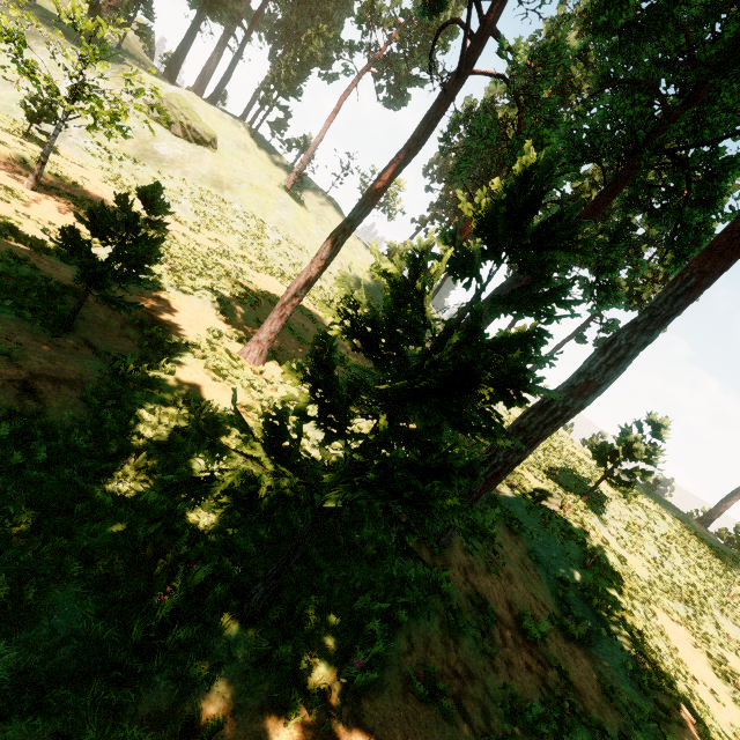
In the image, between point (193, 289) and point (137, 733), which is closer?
point (137, 733)

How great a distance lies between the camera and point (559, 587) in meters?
11.4

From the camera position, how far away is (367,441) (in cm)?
416

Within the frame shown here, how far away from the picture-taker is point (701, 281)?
710 cm

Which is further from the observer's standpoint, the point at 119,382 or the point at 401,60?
the point at 401,60

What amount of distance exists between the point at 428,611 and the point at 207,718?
13.3 ft

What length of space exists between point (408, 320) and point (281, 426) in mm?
2577

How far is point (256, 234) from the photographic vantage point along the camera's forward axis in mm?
34312

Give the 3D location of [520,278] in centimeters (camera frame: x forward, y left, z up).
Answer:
(1435, -585, 357)

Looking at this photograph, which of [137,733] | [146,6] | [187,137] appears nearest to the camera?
[137,733]

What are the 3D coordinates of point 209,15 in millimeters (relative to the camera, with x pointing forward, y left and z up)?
(47188, 20423, 45197)

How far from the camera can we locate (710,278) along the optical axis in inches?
278

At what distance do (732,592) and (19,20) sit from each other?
6961cm

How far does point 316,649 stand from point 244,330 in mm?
11680

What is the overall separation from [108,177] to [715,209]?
3585 cm

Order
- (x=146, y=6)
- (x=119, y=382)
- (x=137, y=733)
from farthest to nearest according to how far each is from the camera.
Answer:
(x=146, y=6) > (x=119, y=382) > (x=137, y=733)

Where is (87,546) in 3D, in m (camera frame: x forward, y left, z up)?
(4.64, 3.55, -2.21)

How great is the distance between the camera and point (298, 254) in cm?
3659

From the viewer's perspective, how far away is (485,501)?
13.8 meters

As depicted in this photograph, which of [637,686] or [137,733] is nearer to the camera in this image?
[137,733]

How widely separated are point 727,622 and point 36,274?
30831mm

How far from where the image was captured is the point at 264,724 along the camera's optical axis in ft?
13.6

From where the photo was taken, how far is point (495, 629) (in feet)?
26.2
